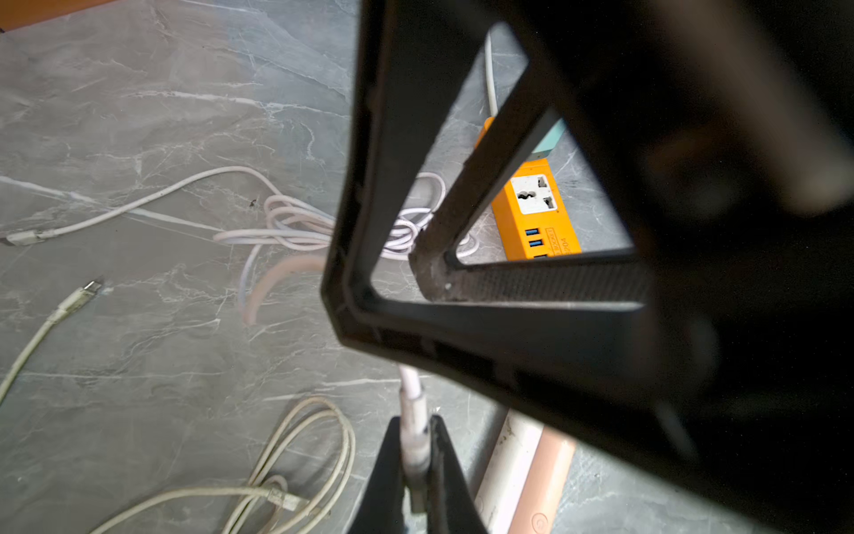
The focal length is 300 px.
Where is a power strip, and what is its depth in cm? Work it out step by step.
Location: (532, 217)
Edge pixels: (497, 223), (563, 204)
Apparent size = sqrt((563 - 497)**2 + (223 - 204)**2) = 69 px
Actual size ~ 5.7 cm
Distance = focal length * actual size / apparent size = 300 * 5.7 / 69 = 24.8 cm
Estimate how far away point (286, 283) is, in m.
0.238
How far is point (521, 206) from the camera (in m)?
0.250
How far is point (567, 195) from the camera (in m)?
0.296
